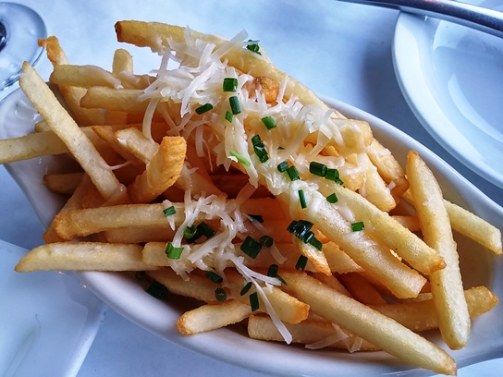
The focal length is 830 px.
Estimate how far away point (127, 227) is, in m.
0.323
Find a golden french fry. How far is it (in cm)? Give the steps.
Location: (445, 247)
Edges: (415, 152), (461, 346)
Size in pixels = √((461 - 415)² + (346 - 152)²) = 199 px
True size ≈ 7.5 cm
Depth = focal length · true size / size in pixels = 830 · 7.5 / 199 = 31.3 cm
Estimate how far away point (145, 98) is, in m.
0.323
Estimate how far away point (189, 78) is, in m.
0.318
